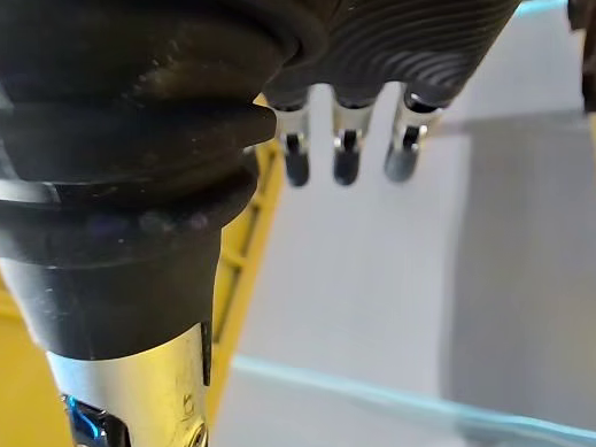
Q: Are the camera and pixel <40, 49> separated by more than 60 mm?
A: no
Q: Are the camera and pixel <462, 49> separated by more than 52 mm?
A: yes
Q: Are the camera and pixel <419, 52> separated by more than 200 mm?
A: no
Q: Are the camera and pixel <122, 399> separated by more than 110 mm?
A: no
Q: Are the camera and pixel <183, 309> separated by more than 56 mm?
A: yes
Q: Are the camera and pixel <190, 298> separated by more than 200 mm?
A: no
